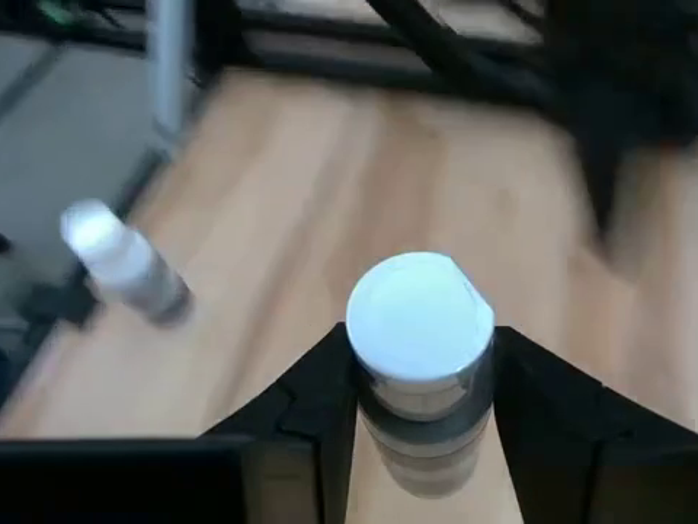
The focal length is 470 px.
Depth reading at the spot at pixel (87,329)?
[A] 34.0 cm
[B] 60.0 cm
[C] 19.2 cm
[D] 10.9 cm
[A] 34.0 cm
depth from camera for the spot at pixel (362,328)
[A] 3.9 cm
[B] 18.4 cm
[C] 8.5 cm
[C] 8.5 cm
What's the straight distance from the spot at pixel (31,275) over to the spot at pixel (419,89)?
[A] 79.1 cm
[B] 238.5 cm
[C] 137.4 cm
[C] 137.4 cm
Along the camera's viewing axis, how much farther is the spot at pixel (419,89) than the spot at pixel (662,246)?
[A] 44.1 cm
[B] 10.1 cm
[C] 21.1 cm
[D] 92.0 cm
[B] 10.1 cm
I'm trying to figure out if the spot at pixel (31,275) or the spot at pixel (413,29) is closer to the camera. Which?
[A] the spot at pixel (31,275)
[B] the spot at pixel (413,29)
[B] the spot at pixel (413,29)
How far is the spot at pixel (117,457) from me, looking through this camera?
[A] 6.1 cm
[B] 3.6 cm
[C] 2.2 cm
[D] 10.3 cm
[B] 3.6 cm
